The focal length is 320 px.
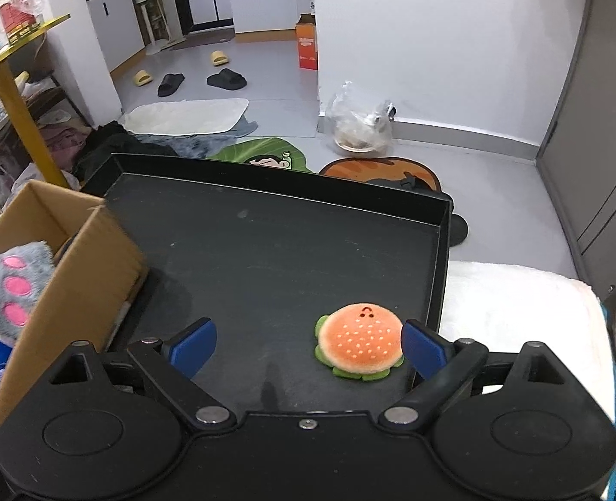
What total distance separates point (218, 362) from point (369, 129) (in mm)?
903

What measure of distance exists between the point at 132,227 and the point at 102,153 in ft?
2.476

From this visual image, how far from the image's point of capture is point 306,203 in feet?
1.010

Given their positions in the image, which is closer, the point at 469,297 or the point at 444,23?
the point at 469,297

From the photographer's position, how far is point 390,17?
2.524ft

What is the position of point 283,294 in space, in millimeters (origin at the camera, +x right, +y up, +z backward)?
(-20, -35, -259)

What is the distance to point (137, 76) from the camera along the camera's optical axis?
1644 millimetres

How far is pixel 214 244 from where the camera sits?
29.4 centimetres

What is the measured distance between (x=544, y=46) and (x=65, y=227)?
1295 millimetres

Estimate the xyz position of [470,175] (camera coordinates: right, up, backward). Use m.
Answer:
(0.571, 0.261, -1.003)

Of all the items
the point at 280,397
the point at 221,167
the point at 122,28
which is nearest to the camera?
the point at 280,397

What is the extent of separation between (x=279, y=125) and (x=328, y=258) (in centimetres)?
107.3

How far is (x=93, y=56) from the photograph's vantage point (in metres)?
1.076

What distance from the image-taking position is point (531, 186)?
0.969 meters

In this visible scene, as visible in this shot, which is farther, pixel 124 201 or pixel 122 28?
pixel 122 28

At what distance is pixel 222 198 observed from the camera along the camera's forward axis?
32.7cm

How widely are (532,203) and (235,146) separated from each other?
3.653 ft

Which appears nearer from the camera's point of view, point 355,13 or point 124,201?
point 124,201

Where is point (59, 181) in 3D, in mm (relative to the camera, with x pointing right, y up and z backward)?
(-892, 246, -874)

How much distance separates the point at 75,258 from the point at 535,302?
365 millimetres

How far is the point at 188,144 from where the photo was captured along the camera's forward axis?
116.7 centimetres

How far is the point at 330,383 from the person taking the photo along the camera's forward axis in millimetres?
216

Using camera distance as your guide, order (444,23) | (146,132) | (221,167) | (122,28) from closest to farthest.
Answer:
1. (221,167)
2. (444,23)
3. (146,132)
4. (122,28)
